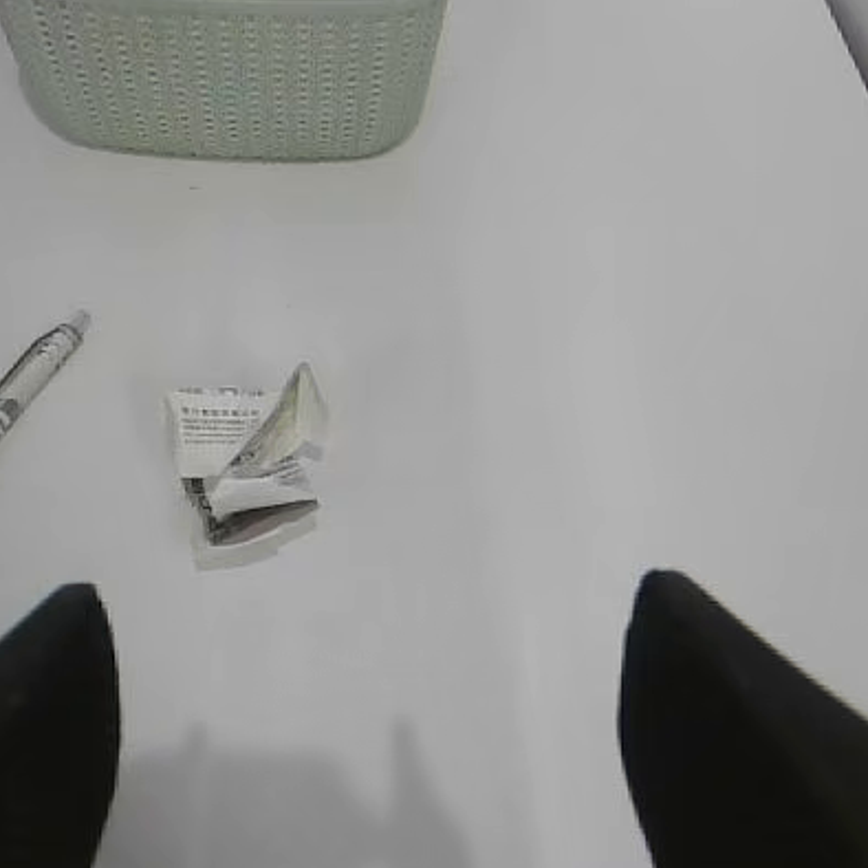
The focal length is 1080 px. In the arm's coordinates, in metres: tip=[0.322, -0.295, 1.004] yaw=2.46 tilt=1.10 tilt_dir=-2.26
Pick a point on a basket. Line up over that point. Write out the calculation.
Basket: pixel (283, 53)
Where the gripper would land: below the picture
Error right in the picture ≈ -0.032 m
Error up in the picture ≈ 0.364 m
Picture right, in the arm's axes = (cos(yaw), sin(yaw)) = (cos(2.46), sin(2.46)) = (-0.777, 0.630)
Picture up, in the arm's axes = (-sin(yaw), cos(yaw)) = (-0.630, -0.777)
Move = error right × picture right + error up × picture up = -0.032 × (-0.777, 0.630) + 0.364 × (-0.630, -0.777) = (-0.204, -0.303) m
New position = tip + move = (0.322, -0.295) + (-0.204, -0.303) = (0.118, -0.598) m
Length of the move = √((-0.204)² + (-0.303)²) = 0.365 m
Already lined up (within 0.02 m)? 0.365 ≥ 0.02, so no
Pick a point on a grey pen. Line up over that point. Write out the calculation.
Grey pen: pixel (47, 353)
Where the gripper would land: below the picture
Error right in the picture ≈ -0.124 m
Error up in the picture ≈ 0.242 m
Picture right, in the arm's axes = (cos(yaw), sin(yaw)) = (cos(2.46), sin(2.46)) = (-0.777, 0.630)
Picture up, in the arm's axes = (-sin(yaw), cos(yaw)) = (-0.630, -0.777)
Move = error right × picture right + error up × picture up = -0.124 × (-0.777, 0.630) + 0.242 × (-0.630, -0.777) = (-0.056, -0.266) m
New position = tip + move = (0.322, -0.295) + (-0.056, -0.266) = (0.266, -0.561) m
Length of the move = √((-0.056)² + (-0.266)²) = 0.272 m
Already lined up (within 0.02 m)? 0.272 ≥ 0.02, so no
